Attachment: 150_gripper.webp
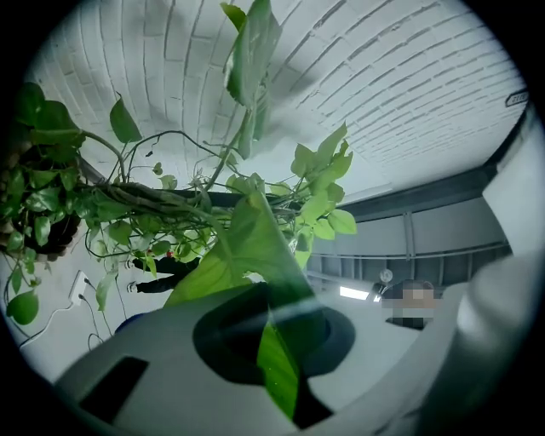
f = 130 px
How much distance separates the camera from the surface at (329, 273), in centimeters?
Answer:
265.6 centimeters
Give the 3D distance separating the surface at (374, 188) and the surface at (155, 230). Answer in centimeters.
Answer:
193.9 centimeters
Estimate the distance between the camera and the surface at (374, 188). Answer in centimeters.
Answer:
131.0 centimeters
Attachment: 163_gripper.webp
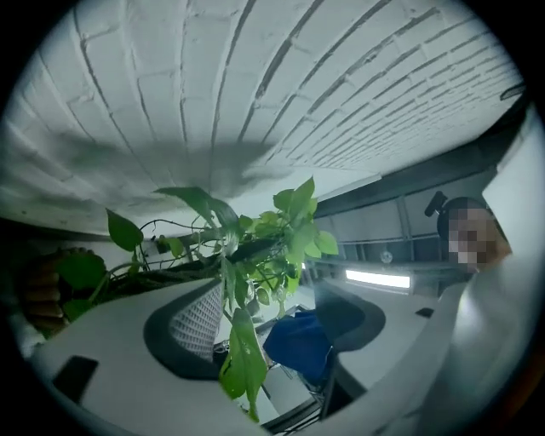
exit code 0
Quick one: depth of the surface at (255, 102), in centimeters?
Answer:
20.0 centimeters
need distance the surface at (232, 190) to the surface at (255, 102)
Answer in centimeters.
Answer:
49.6 centimeters
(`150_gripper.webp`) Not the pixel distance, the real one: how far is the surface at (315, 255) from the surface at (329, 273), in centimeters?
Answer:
52.9 centimeters
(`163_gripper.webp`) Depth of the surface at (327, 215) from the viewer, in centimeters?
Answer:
248.0 centimeters
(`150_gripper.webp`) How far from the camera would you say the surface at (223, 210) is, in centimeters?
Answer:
39.6 centimeters
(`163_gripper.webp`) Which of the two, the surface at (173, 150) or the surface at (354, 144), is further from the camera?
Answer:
the surface at (354, 144)
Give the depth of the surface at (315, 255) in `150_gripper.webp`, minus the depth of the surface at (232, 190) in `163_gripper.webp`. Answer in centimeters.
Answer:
213.3 centimeters
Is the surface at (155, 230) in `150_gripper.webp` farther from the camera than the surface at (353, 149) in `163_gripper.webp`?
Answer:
no
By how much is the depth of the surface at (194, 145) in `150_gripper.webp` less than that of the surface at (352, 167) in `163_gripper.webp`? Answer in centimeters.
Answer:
24.1 centimeters
